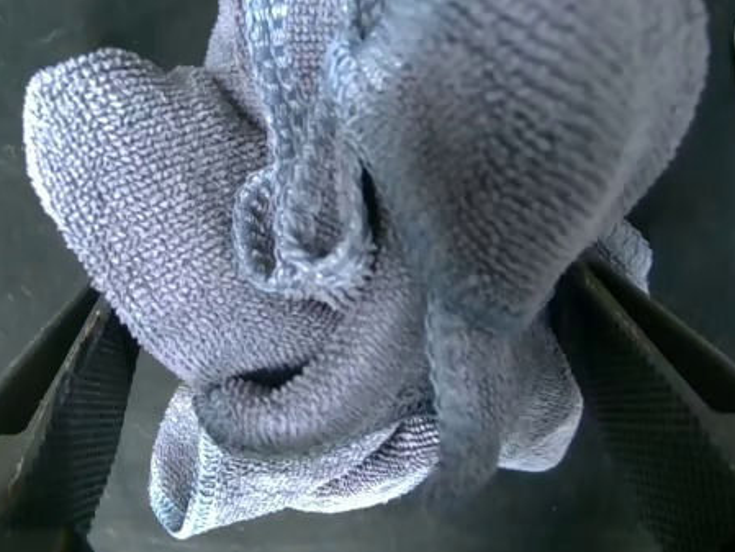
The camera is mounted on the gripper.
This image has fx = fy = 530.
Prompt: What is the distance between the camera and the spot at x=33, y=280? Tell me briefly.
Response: Estimated at 13.1 cm.

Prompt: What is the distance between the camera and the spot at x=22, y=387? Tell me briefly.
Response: Estimated at 7.4 cm.

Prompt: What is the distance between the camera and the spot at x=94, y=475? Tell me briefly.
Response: Estimated at 8.4 cm.

